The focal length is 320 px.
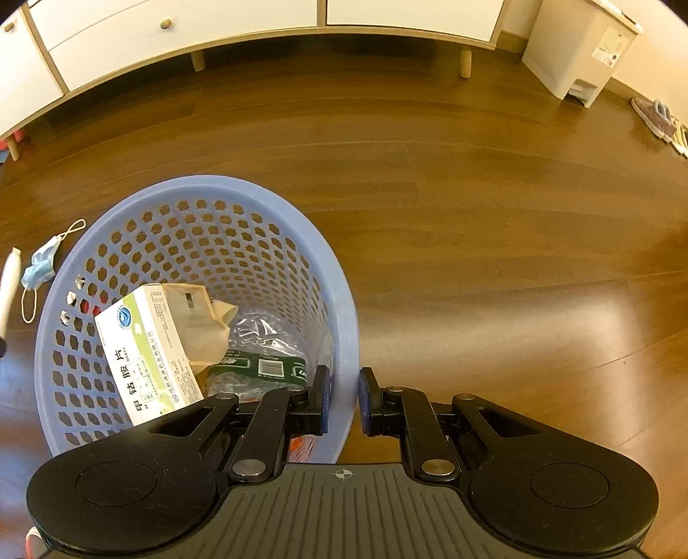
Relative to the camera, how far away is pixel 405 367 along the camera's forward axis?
37.4 cm

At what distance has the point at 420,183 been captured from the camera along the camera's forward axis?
0.472 m

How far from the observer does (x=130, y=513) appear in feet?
0.119

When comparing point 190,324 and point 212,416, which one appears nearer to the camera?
point 212,416

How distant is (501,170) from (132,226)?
22.17 inches

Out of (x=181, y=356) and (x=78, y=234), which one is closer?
(x=181, y=356)

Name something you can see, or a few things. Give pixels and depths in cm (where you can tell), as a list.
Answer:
- crushed clear bottle [262,348]
- white pedal bin [580,47]
- green-and-white box [145,352]: 20.1 cm

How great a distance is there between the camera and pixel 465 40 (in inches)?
19.24

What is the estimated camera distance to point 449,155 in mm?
501

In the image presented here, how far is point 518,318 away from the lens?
1.316 ft

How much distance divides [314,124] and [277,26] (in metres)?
0.242

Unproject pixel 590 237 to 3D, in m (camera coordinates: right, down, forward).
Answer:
(0.464, -0.117, 0.462)

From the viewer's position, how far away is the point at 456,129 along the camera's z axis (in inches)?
20.84

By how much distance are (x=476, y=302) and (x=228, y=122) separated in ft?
1.739

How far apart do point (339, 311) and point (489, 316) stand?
31.9 cm

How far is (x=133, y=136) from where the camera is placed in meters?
0.510

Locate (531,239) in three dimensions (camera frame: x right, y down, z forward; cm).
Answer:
(30.5, -9.8, 44.9)

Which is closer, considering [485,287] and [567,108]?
[485,287]
